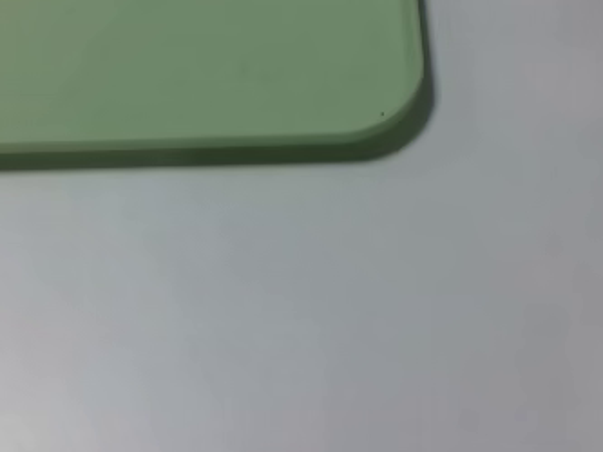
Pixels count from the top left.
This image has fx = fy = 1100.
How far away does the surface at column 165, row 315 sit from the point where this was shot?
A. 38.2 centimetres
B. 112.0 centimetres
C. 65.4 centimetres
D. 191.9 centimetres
A. 38.2 centimetres
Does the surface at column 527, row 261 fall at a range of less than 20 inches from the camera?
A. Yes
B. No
A. Yes
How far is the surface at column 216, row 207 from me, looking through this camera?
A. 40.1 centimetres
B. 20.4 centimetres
A. 40.1 centimetres
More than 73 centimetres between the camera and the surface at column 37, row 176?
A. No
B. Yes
A. No
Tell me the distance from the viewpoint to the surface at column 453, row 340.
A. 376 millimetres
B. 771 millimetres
A. 376 millimetres
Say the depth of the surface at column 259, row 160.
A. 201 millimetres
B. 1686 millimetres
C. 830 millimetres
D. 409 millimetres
D. 409 millimetres
